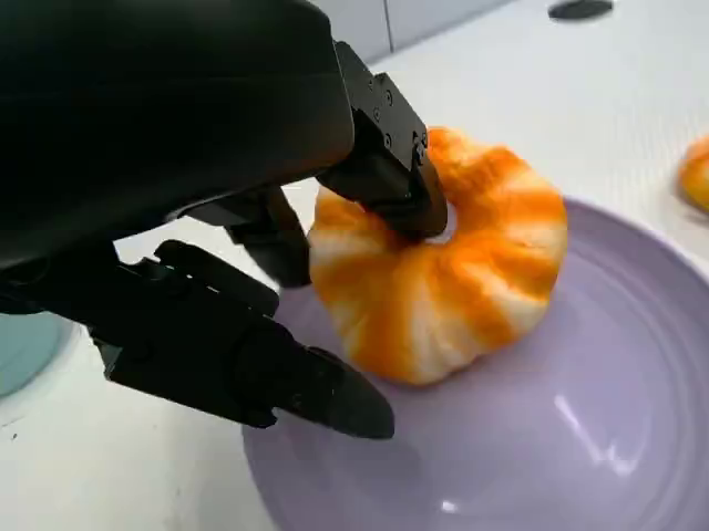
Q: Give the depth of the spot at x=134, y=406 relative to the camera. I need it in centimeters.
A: 23.1 cm
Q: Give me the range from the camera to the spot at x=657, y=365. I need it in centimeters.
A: 17.6 cm
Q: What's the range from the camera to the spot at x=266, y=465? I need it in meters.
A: 0.170 m
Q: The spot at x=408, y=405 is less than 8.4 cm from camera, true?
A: No
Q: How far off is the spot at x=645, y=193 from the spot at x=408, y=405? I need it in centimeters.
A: 18.1 cm
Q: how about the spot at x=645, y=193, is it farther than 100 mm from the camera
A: Yes
